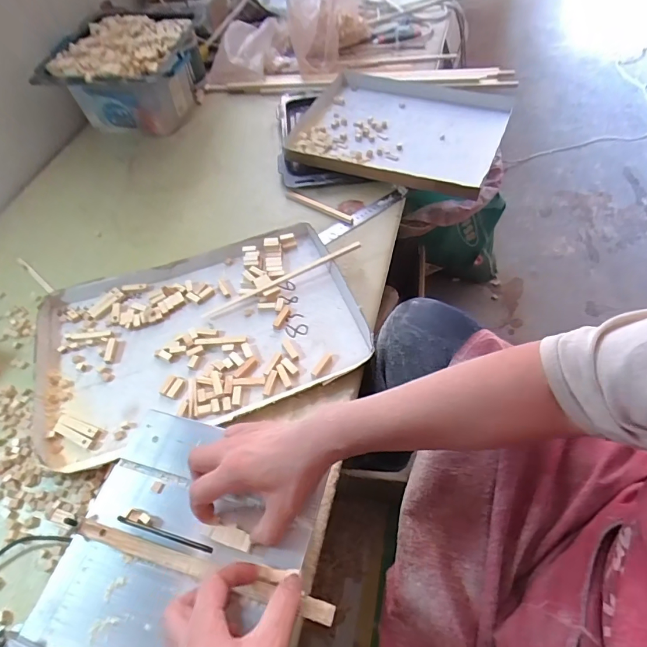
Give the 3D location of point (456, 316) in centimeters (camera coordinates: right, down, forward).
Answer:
(16.3, -0.9, 50.5)

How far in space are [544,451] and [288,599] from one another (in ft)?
0.895

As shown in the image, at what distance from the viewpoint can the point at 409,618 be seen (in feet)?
1.331

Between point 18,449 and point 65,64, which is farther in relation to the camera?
point 65,64

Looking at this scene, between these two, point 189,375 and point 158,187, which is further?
point 158,187

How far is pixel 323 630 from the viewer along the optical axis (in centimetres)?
63.8

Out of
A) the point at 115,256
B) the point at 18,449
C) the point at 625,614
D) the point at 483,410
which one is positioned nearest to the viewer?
the point at 625,614

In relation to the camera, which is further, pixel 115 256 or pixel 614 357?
pixel 115 256

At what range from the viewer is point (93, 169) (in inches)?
36.79

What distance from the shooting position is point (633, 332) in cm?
29.2

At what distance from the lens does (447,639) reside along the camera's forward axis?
37.7 centimetres

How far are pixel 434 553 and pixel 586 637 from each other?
0.144m

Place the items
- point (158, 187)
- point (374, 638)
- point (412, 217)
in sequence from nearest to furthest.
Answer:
point (374, 638) → point (158, 187) → point (412, 217)

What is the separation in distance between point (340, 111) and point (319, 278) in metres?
0.489

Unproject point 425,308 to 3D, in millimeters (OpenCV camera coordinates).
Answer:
(127, -19, 515)

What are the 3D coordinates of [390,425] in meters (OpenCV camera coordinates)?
(0.057, 0.087, 0.356)

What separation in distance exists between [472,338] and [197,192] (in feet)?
2.169

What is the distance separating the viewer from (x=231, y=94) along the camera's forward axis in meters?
1.098

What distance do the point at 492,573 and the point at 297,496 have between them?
8.01 inches

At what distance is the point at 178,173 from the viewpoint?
923 mm

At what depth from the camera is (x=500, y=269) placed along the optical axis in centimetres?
150.6

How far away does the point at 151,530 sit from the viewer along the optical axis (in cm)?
40.8

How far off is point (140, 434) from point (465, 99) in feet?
2.981
